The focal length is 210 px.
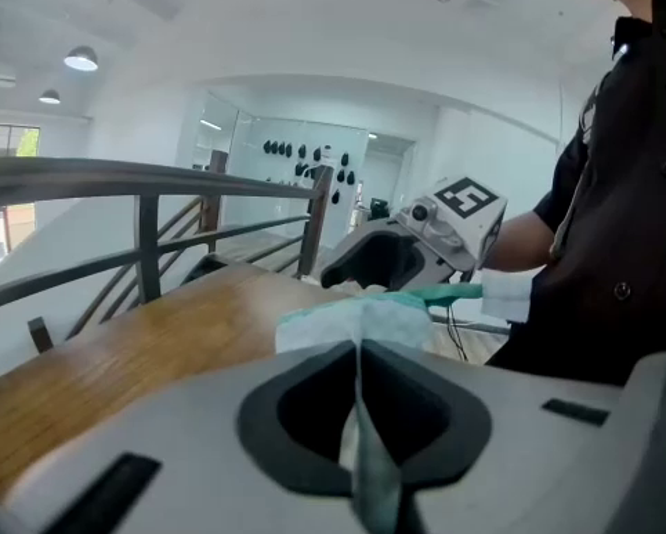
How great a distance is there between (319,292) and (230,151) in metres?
4.276

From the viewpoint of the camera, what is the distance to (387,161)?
193.83 inches

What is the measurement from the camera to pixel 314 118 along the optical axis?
3.397 m

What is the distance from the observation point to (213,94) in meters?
2.626

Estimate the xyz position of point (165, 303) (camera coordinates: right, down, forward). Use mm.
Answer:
(-381, 92, 414)

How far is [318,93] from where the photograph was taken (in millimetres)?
2990

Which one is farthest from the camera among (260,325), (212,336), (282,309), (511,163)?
(511,163)

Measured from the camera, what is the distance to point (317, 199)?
186.8cm

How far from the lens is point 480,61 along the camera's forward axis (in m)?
1.126

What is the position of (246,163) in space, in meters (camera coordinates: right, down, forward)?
(-1.905, -2.160, 4.007)

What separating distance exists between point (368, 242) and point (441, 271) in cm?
7.9

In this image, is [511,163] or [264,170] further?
[264,170]

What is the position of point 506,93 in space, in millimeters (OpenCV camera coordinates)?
(1638, -1619, 1159)

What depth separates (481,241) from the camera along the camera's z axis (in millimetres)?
165

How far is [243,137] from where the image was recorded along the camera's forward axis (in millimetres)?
3736

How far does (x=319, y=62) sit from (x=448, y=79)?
1284 mm

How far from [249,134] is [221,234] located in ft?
13.977

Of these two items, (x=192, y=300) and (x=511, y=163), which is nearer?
(x=192, y=300)

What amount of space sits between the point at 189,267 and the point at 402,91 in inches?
118.43

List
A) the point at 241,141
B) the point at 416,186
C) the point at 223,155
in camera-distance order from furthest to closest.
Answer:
1. the point at 241,141
2. the point at 416,186
3. the point at 223,155

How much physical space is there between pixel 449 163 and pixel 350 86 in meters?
1.403

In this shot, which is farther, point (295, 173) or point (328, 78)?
point (295, 173)

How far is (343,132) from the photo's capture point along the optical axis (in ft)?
11.314
